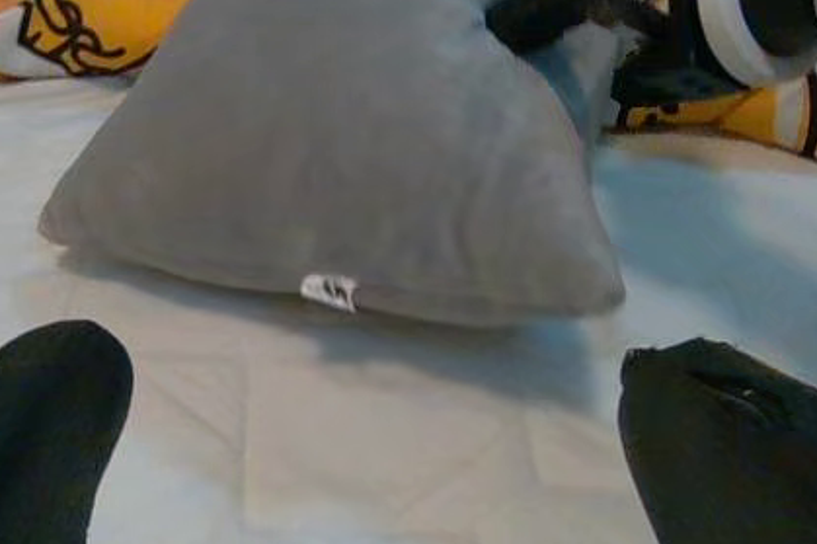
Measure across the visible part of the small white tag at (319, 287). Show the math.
Actual size ~ 2.3 cm
Edges: (300, 283), (353, 296)
Size in the image = sqrt((353 - 300)**2 + (296 - 283)**2) = 55 px
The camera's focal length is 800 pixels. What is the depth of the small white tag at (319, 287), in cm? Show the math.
Depth = focal length * actual size / size in the image = 800 * 2.3 / 55 = 33.5 cm
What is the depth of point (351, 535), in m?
0.305
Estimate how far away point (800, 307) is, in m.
0.382
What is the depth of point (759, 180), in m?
0.432
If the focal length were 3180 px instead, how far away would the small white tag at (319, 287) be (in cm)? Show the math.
Depth = focal length * actual size / size in the image = 3180 * 2.3 / 55 = 133.0 cm
